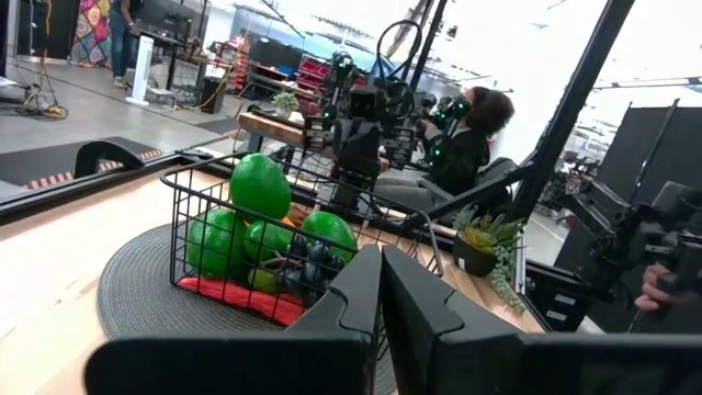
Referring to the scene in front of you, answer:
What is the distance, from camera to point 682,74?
3.67 meters

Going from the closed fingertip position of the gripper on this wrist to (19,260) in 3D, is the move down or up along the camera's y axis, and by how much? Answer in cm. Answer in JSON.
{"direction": "down", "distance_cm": 4.0}

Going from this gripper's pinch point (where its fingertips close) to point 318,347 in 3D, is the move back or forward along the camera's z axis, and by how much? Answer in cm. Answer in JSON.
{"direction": "back", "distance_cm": 7.5}

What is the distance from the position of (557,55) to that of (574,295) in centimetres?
482.4

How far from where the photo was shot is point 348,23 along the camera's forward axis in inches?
190.49

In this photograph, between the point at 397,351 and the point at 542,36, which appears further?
the point at 542,36

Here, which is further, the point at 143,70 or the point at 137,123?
the point at 143,70

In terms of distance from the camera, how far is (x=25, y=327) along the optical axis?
27.8 cm

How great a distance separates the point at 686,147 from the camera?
234.4 cm

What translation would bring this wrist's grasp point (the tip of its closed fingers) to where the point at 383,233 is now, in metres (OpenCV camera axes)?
(0.053, 0.050, 0.641)

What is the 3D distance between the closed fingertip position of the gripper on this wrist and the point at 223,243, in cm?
30.2

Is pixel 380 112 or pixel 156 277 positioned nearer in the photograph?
pixel 156 277

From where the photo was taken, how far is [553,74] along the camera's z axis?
4.62m

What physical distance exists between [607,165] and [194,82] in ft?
17.88

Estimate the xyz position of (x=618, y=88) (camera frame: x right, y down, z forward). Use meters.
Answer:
(3.201, -1.354, 4.245)

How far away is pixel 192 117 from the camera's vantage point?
198.87 inches

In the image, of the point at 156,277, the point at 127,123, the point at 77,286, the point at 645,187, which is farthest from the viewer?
the point at 127,123

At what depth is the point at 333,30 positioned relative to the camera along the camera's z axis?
4891mm

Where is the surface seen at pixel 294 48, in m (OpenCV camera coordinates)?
(-0.844, -2.179, 5.092)

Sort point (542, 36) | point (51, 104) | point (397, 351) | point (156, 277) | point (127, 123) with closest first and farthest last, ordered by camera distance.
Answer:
point (397, 351), point (156, 277), point (51, 104), point (127, 123), point (542, 36)

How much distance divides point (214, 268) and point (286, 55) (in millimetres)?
5298

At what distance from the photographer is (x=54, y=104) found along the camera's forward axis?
3.43 meters

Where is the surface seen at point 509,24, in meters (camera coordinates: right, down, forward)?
(2.056, -2.311, 4.634)

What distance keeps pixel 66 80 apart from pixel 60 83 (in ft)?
0.81

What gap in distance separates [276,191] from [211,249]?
91mm

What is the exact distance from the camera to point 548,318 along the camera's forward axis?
79.4 centimetres

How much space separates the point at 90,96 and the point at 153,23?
4.463 ft
